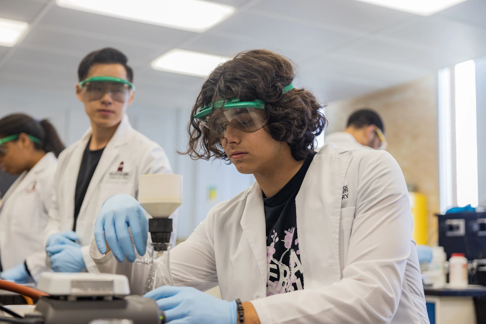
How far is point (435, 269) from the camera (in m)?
3.244
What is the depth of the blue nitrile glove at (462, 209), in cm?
351.2
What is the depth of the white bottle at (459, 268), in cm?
309.2
